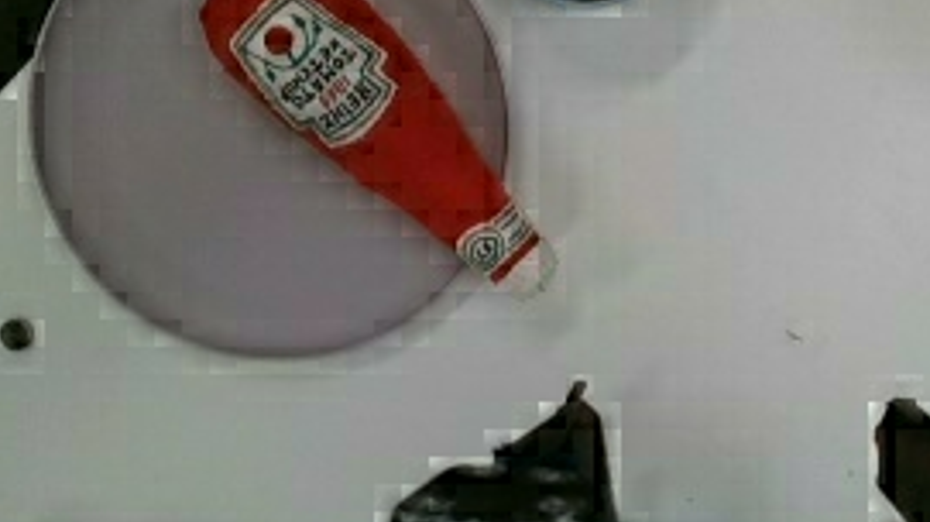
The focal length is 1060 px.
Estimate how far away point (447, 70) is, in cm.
54.1
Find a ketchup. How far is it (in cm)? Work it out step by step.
Location: (365, 111)
Endpoints: (348, 171), (431, 79)
Apparent size = √((431 - 348)² + (171 - 79)²) = 124 px
True size ≈ 6.0 cm
Distance = focal length × true size / apparent size = 1060 × 6.0 / 124 = 51.3 cm
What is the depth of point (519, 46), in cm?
55.1
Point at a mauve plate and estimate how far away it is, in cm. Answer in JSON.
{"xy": [173, 228], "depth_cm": 53.1}
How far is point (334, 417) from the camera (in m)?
0.552
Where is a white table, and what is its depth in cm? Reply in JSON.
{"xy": [828, 197], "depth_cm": 56.1}
